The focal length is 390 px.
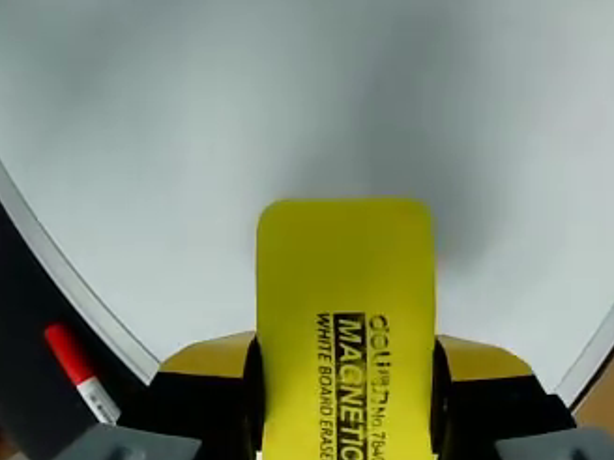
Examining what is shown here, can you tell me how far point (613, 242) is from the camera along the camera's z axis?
162 millimetres

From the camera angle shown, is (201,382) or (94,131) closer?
(201,382)

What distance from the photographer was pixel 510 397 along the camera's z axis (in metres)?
0.068

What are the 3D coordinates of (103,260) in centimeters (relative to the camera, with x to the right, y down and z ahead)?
(-10.9, 2.0, 19.2)

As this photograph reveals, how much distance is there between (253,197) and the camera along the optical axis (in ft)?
0.596

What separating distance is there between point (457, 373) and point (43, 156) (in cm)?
23.6

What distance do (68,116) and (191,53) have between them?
0.086 metres

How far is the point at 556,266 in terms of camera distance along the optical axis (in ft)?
0.545

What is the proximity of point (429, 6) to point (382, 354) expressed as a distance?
0.553ft

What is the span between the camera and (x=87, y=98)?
0.193 m

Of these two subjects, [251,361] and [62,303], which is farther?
[62,303]

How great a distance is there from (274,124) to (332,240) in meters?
0.095

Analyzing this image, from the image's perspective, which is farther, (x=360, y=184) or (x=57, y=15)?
(x=57, y=15)

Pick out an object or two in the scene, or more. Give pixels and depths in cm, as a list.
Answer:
- eraser (341, 350): 9.5 cm
- marker (79, 371): 19.4 cm

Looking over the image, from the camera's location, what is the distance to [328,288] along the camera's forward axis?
10.0cm

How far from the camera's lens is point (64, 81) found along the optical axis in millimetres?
195

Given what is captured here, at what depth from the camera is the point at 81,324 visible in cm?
19.8

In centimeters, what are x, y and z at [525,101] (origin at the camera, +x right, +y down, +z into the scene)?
(10.8, -6.1, 16.6)
